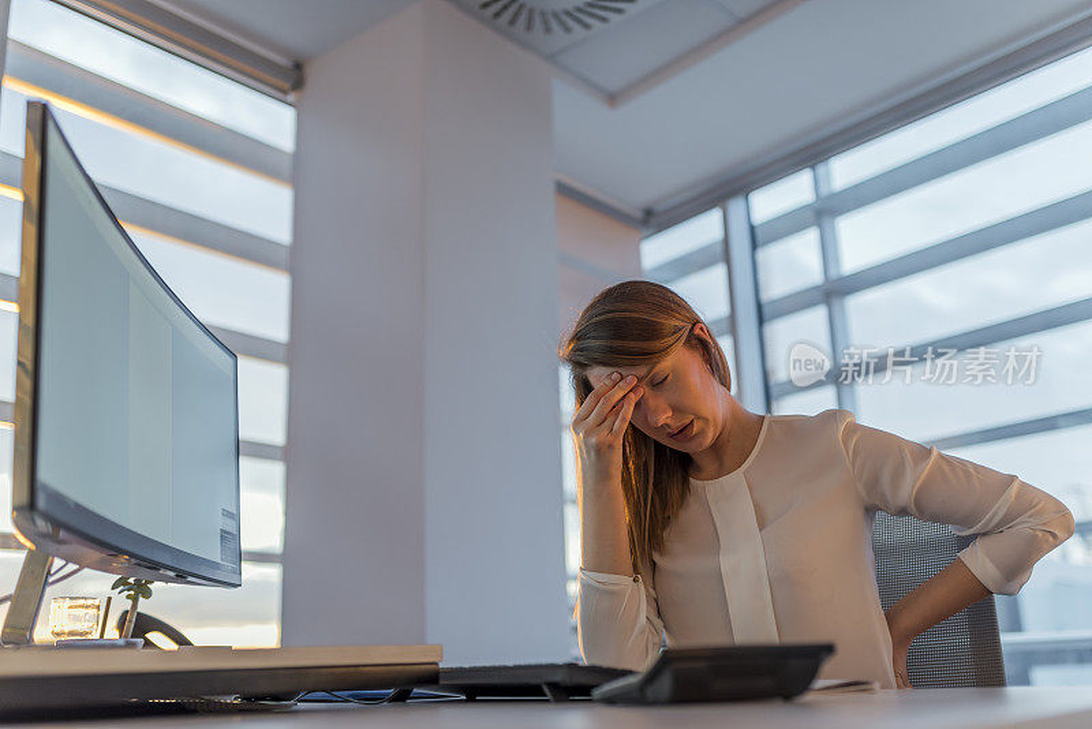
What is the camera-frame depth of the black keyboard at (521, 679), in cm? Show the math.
Edges: (439, 673), (633, 673)
Physical size across the view ≈ 15.7 cm
Size in the image = 633 - 439 = 194 px
Focal length ≈ 970 px
Depth = focal length · physical size / size in the image = 970 · 15.7 / 194 = 78.5 cm
